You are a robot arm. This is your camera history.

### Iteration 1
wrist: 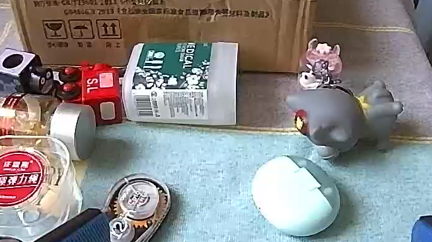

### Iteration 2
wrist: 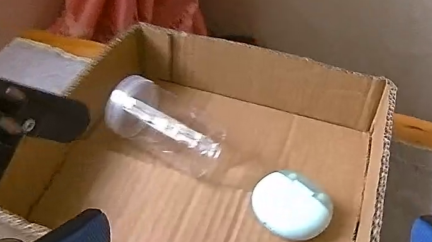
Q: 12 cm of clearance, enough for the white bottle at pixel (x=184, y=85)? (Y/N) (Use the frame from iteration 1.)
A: Y.
